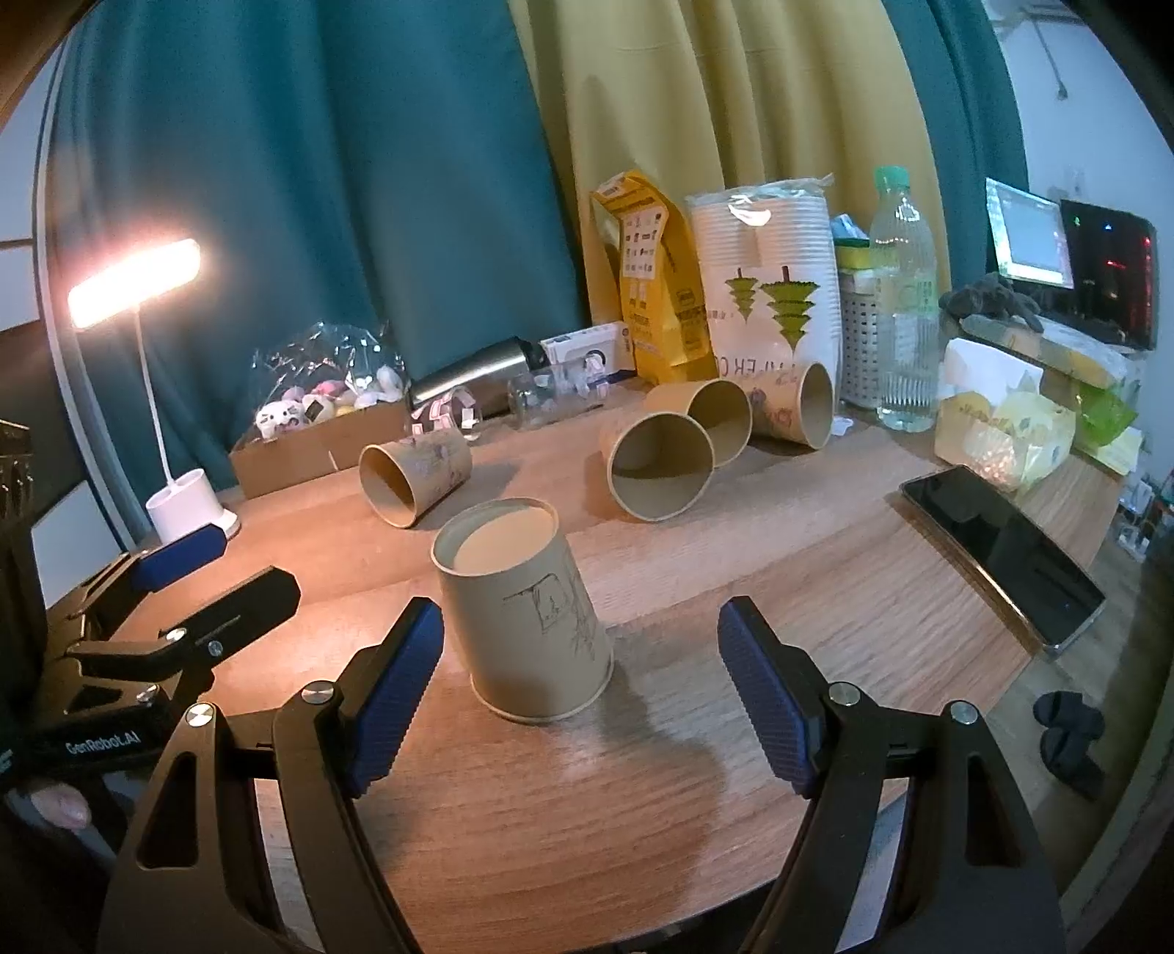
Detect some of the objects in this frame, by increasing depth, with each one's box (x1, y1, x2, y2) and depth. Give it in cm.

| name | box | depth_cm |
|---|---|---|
| brown paper cup | [432, 498, 613, 724] | 16.7 |
| clear plastic bottle | [870, 166, 941, 432] | 26.6 |
| brown paper cup | [740, 363, 834, 449] | 31.2 |
| white paper cup stack | [690, 194, 842, 388] | 33.6 |
| brown paper cup | [600, 409, 715, 522] | 35.3 |
| brown paper cup | [644, 379, 751, 467] | 36.4 |
| white plastic basket | [839, 270, 880, 409] | 37.3 |
| brown paper cup | [358, 429, 472, 528] | 38.5 |
| cardboard box | [592, 170, 718, 385] | 45.8 |
| cardboard box | [230, 401, 410, 498] | 46.8 |
| cardboard box | [540, 321, 635, 382] | 57.5 |

